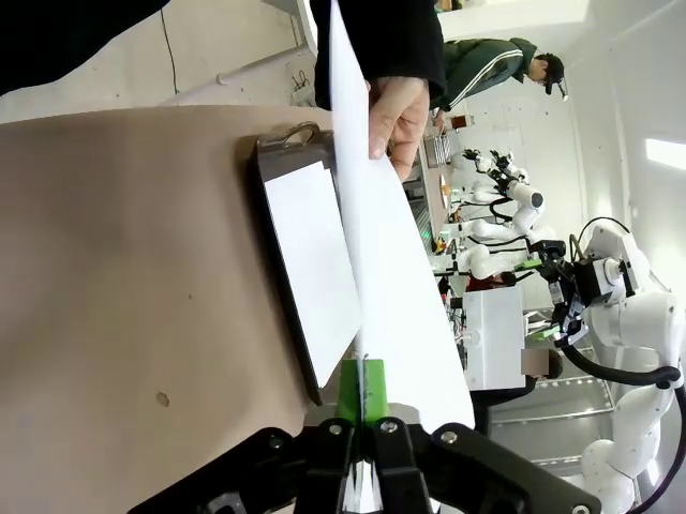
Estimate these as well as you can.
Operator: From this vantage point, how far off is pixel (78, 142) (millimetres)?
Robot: 234 millimetres.
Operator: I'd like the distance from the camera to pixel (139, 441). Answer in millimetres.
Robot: 259 millimetres.
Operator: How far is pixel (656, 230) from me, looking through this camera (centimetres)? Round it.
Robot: 271 centimetres.
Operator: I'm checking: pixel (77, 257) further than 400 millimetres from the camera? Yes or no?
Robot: No.
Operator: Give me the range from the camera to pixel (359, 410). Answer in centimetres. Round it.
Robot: 12 centimetres.
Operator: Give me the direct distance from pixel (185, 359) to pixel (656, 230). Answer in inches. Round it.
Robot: 153 inches.
